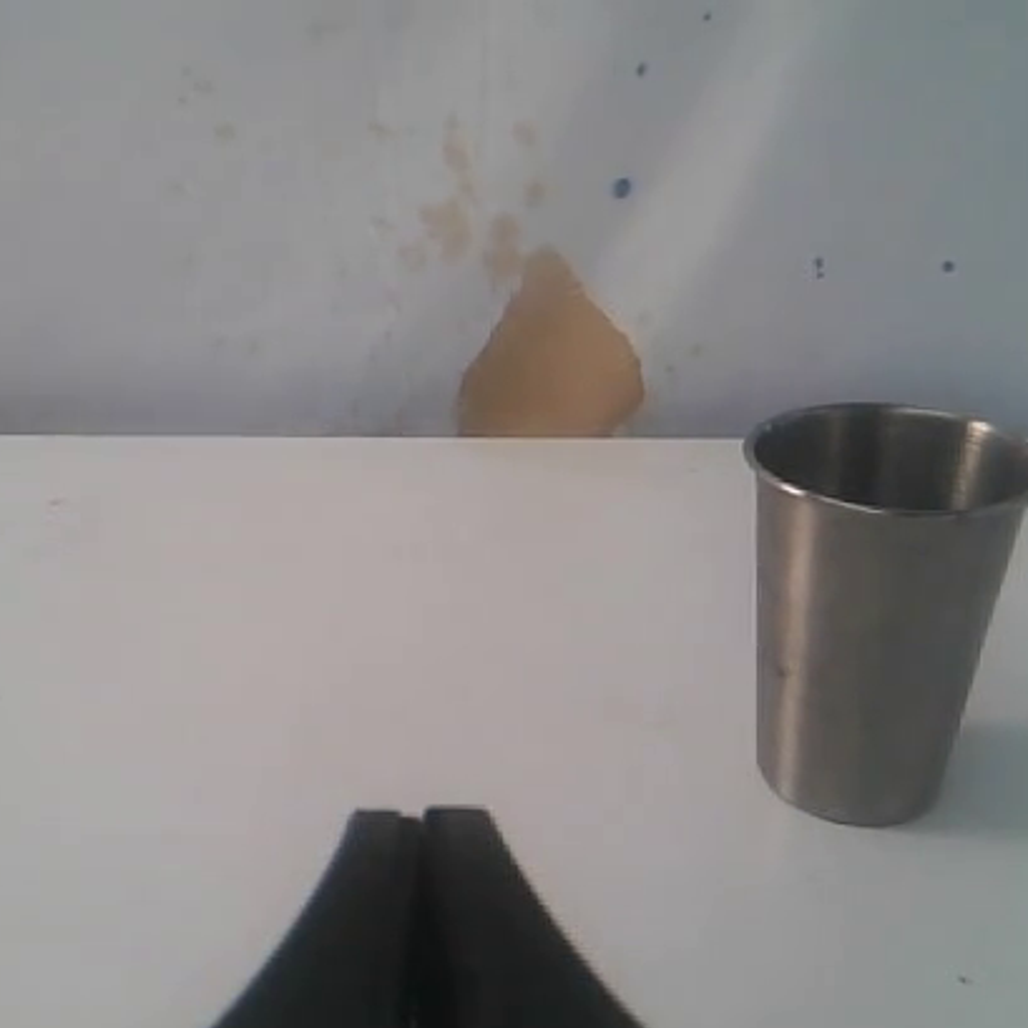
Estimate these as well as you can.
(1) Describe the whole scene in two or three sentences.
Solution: A shiny metal cup stands upright on the right side of a plain white surface. Behind it is a pale, stained wall with a brown patch near the bottom and a few dark spots. The dark tips of a gripper reach in from the bottom edge.
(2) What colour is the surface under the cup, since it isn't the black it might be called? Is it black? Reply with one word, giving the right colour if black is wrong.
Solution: White
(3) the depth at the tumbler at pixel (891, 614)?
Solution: Roughly 0.370 meters.
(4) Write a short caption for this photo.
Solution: Metal cup on a white tabletop
